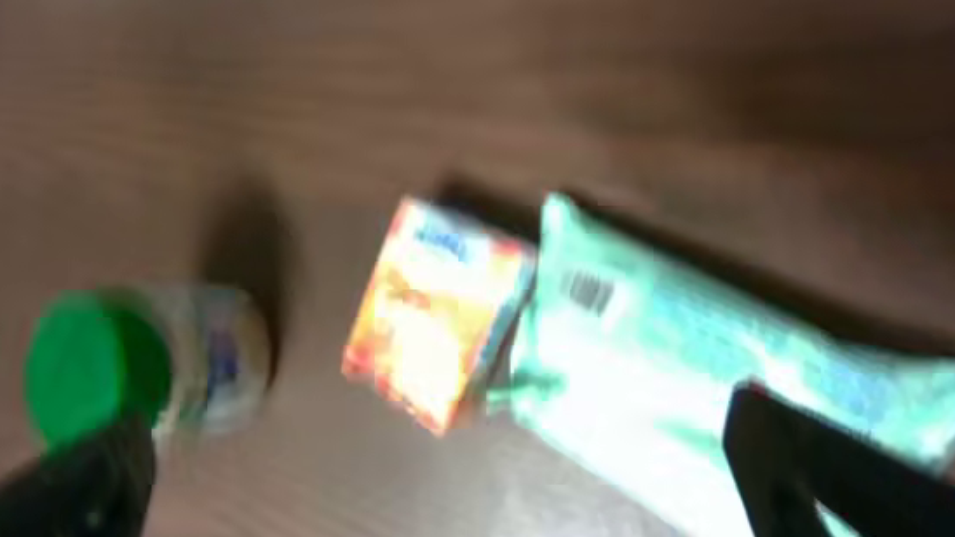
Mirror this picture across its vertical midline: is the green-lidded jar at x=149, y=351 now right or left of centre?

Right

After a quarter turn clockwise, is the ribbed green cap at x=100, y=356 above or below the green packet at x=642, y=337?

Above

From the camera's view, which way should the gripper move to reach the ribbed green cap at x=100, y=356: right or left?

Left

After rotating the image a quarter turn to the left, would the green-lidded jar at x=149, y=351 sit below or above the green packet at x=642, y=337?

Below

